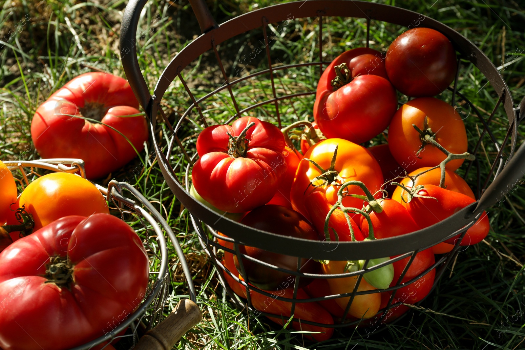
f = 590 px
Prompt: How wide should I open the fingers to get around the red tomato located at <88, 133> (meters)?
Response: 0.105 m

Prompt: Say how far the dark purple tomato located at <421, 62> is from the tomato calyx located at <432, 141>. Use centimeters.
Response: 6.7 cm

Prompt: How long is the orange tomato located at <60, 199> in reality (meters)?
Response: 0.064 m

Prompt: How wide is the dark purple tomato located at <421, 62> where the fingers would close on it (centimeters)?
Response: 5.8 cm

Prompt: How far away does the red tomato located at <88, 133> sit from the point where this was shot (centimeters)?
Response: 58.5 cm

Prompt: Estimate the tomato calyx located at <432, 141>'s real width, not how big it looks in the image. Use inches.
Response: 1.6 in

